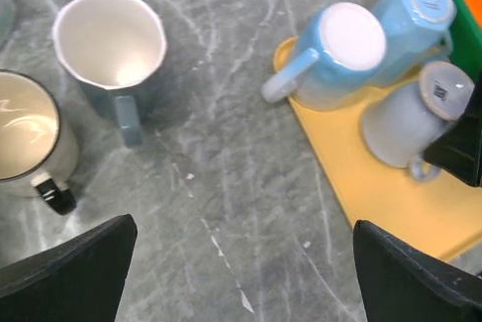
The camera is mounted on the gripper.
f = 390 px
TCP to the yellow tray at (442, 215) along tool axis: 18.1 centimetres
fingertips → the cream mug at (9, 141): 31.2 centimetres
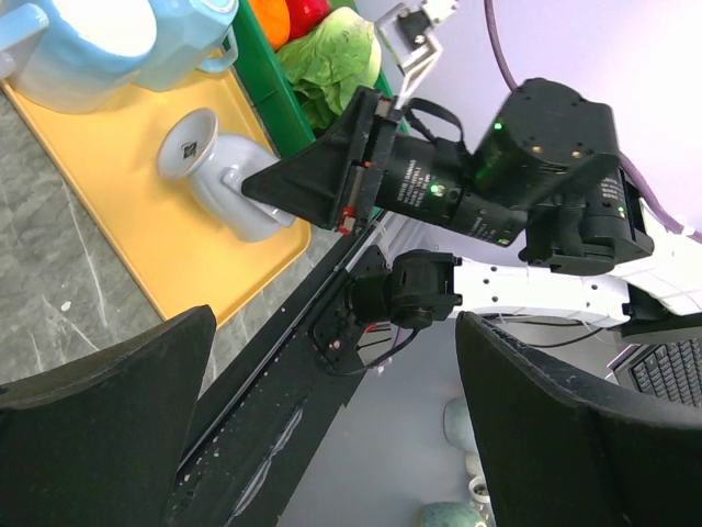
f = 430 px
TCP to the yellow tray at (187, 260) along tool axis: 17.6 centimetres
